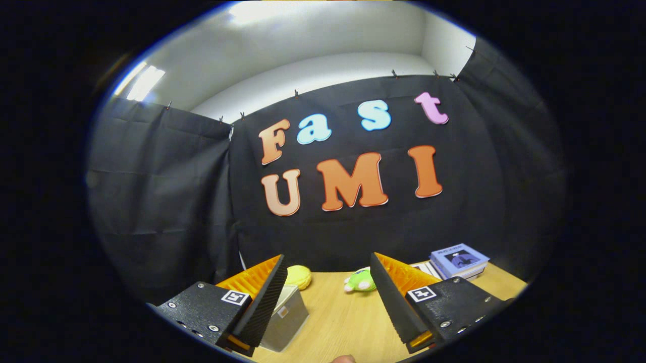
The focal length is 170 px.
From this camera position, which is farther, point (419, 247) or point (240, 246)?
point (240, 246)

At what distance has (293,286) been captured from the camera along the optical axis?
14.77 inches

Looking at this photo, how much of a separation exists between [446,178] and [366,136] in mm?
539

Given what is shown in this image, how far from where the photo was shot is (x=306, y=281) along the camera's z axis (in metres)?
0.588

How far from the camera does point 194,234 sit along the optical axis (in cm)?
71.7

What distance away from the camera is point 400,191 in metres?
0.808

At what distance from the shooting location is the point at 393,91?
3.005 feet

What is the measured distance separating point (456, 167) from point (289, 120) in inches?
46.06

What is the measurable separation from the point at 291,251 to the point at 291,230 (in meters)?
0.161

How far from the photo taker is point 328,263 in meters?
0.864

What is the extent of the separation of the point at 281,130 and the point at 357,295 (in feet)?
3.996

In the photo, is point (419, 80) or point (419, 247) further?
point (419, 80)

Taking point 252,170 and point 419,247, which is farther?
point 252,170

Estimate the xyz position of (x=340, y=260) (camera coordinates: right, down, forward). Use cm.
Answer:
(7.6, 47.0, 84.7)

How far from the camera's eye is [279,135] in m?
1.105

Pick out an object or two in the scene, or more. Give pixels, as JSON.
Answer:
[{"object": "table", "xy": [343, 317]}]

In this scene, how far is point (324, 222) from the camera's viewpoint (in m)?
0.908

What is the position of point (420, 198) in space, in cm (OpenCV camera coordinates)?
(48.5, 6.5, 77.1)
